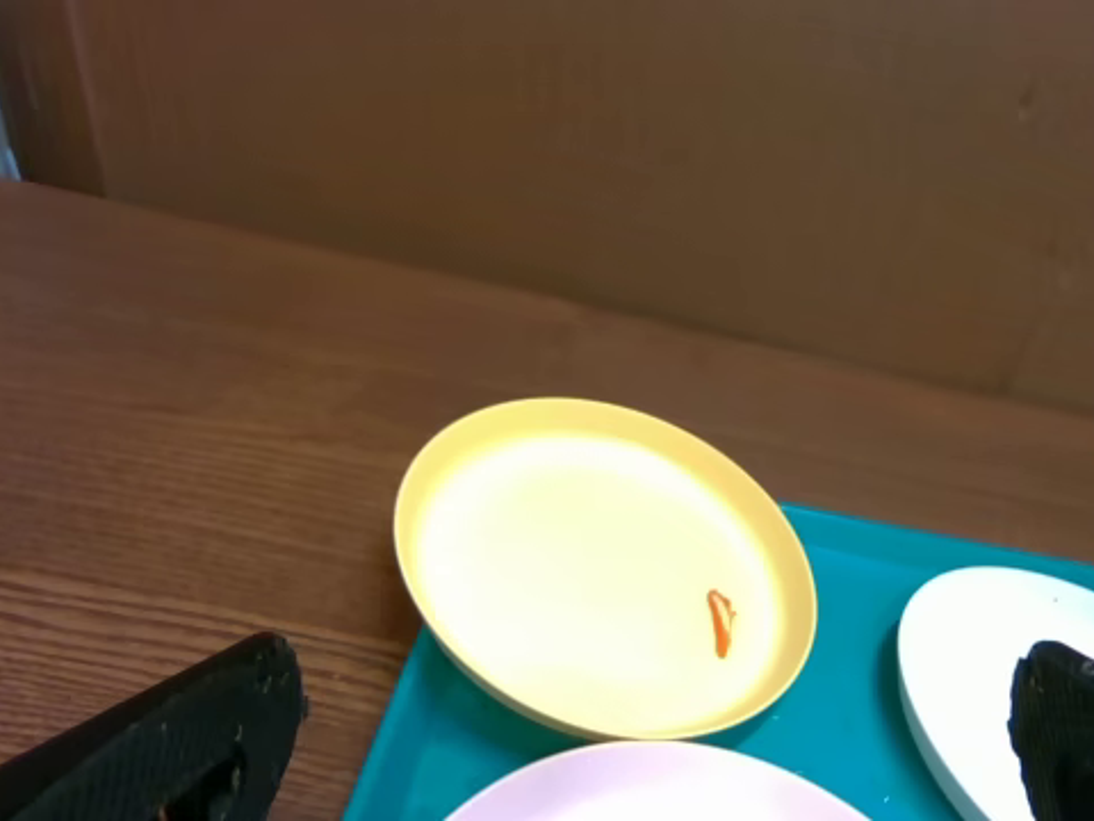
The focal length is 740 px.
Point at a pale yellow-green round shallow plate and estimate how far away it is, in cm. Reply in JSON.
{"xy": [586, 525], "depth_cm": 35.0}
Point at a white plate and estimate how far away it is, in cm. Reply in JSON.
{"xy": [985, 612], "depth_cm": 36.2}
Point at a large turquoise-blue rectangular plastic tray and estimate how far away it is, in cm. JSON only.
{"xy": [454, 740], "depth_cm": 25.8}
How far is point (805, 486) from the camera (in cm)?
45.1
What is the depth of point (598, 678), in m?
0.290
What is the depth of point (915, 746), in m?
0.300
